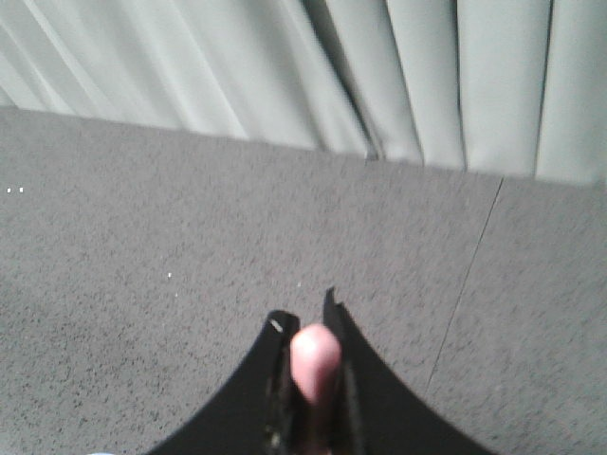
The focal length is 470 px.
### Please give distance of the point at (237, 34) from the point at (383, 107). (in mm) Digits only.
184

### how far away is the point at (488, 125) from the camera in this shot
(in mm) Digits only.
471

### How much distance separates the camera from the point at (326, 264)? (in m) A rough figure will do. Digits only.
0.49

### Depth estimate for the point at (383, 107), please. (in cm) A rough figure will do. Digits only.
51

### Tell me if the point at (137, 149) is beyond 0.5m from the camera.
yes

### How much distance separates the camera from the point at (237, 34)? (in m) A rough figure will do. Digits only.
0.53

